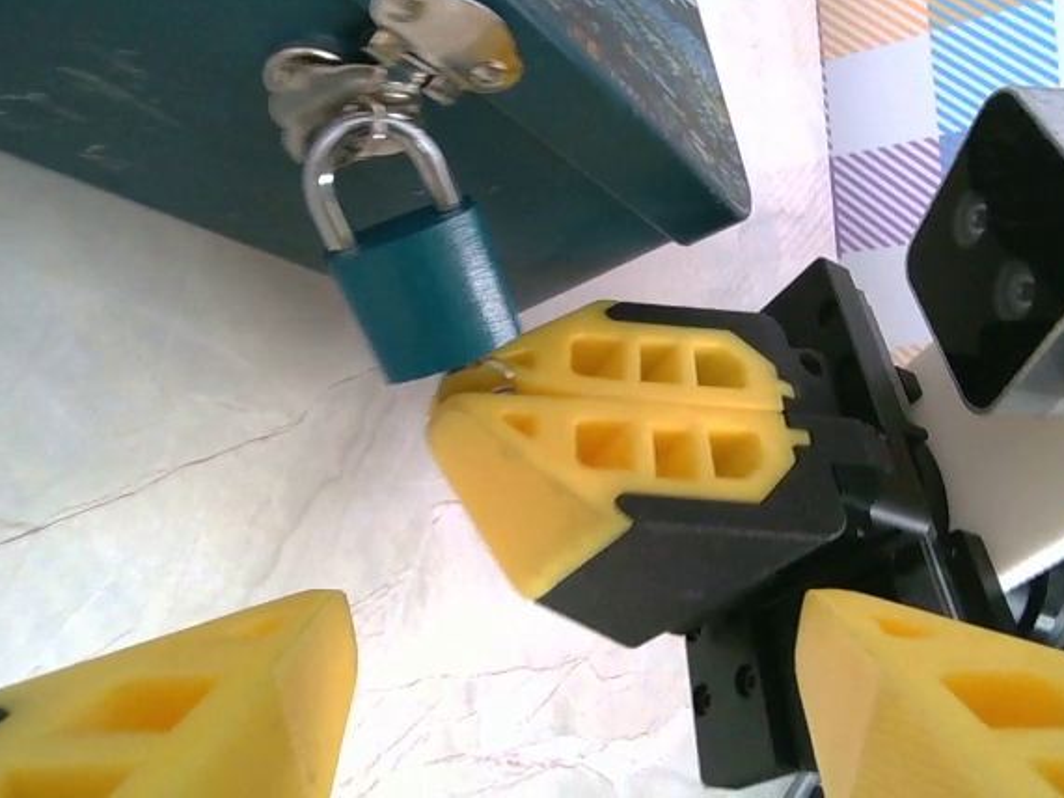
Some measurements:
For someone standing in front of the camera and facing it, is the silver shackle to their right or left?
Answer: right
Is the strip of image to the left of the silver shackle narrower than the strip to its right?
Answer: yes
